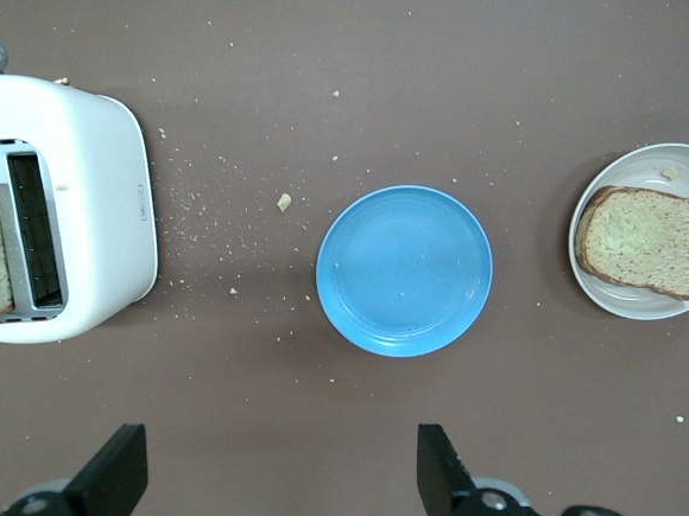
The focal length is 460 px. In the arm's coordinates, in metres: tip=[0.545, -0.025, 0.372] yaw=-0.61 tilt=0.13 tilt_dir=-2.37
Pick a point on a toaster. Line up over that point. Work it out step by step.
Toaster: pixel (59, 148)
Spot straight below the gripper: (312, 242)
Error right in the image ≈ -0.192 m
Error up in the image ≈ 0.106 m
Image right, in the arm's axes = (cos(yaw), sin(yaw)) = (cos(-0.61), sin(-0.61)) = (0.820, -0.573)
Image up, in the arm's axes = (-sin(yaw), cos(yaw)) = (0.573, 0.820)
Move = error right × image right + error up × image up = -0.192 × (0.820, -0.573) + 0.106 × (0.573, 0.820) = (-0.097, 0.197) m
Target = tip + move = (0.545, -0.025) + (-0.097, 0.197) = (0.448, 0.172) m
Length of the move = √((-0.097)² + 0.197²) = 0.220 m
Lined up before the move (within 0.02 m)? 0.220 ≥ 0.02, so no
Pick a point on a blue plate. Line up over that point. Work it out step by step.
Blue plate: pixel (405, 266)
Spot straight below the gripper: (312, 242)
Error right in the image ≈ 0.108 m
Error up in the image ≈ -0.028 m
Image right, in the arm's axes = (cos(yaw), sin(yaw)) = (cos(-0.61), sin(-0.61)) = (0.820, -0.573)
Image up, in the arm's axes = (-sin(yaw), cos(yaw)) = (0.573, 0.820)
Move = error right × image right + error up × image up = 0.108 × (0.820, -0.573) + (-0.028) × (0.573, 0.820) = (0.073, -0.085) m
Target = tip + move = (0.545, -0.025) + (0.073, -0.085) = (0.618, -0.110) m
Length of the move = √(0.073² + (-0.085)²) = 0.112 m
Lined up before the move (within 0.02 m)? 0.112 ≥ 0.02, so no
